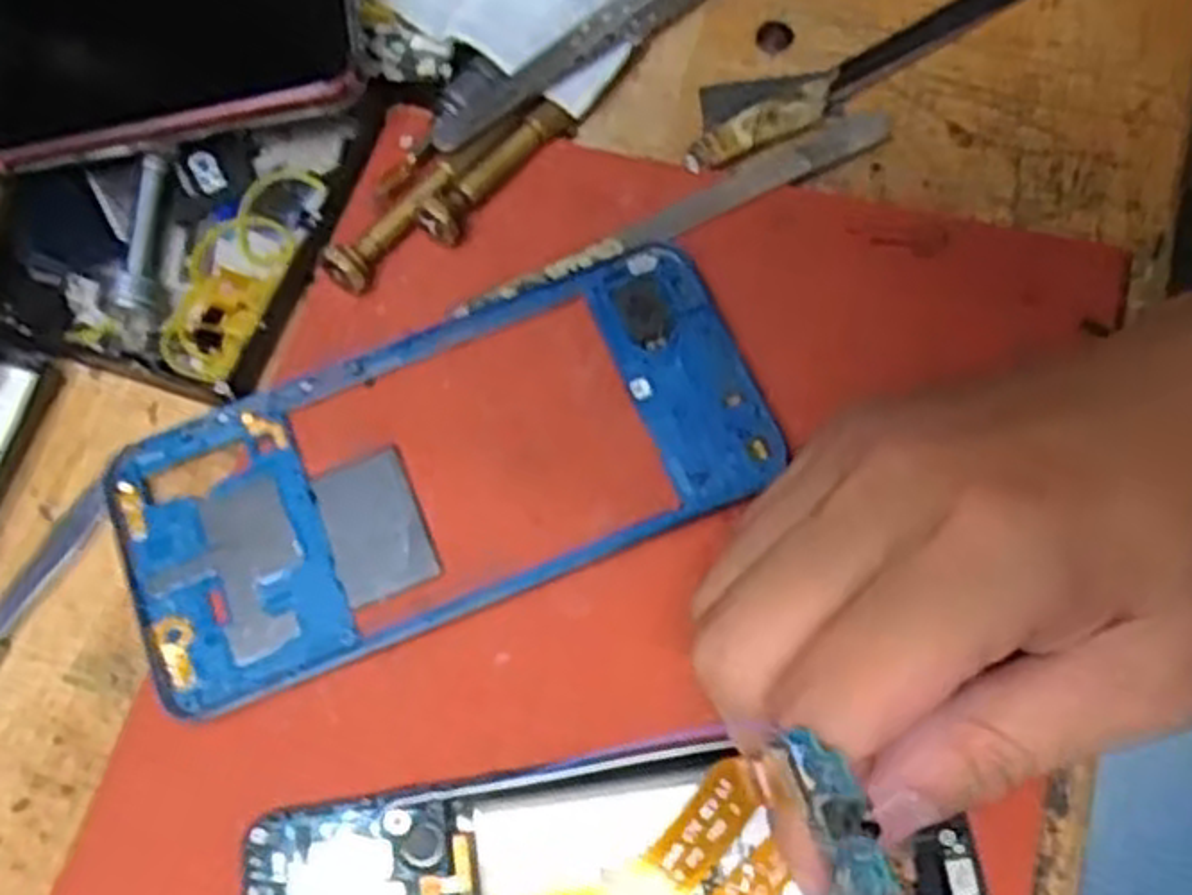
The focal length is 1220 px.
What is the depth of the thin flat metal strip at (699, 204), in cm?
32.5
